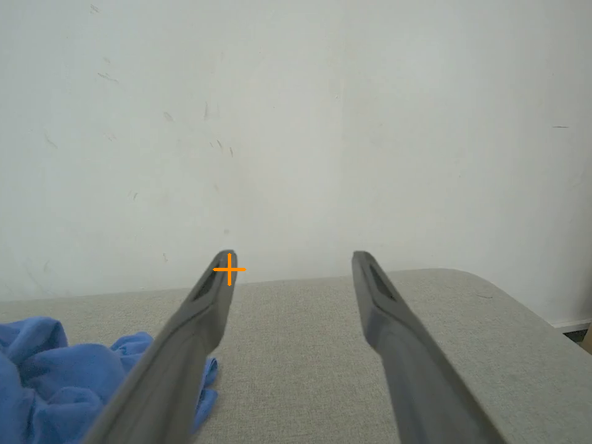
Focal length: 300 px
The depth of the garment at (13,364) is 16.8 cm.
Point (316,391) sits 27.4 cm from the camera.
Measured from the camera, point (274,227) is 58.3 cm away.
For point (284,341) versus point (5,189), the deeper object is point (5,189).
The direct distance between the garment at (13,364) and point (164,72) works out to 44.3 cm.
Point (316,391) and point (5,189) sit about 60.7 cm from each other.
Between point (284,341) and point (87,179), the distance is 44.1 cm.
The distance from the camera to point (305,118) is 51.9 cm.
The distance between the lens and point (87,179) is 51.5 cm.
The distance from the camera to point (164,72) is 47.2 cm.
